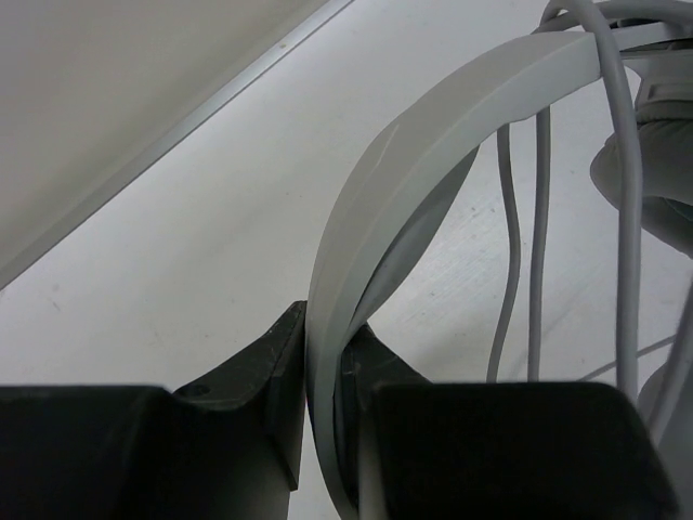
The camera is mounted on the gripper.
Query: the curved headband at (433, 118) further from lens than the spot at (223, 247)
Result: No
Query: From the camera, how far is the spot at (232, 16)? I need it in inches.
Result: About 18.8in
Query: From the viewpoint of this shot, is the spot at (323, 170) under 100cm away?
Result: Yes
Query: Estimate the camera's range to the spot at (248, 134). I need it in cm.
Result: About 48.8cm
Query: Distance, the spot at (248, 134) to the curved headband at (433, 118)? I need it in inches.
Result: About 16.8in
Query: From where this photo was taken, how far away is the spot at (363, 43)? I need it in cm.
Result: About 48.8cm
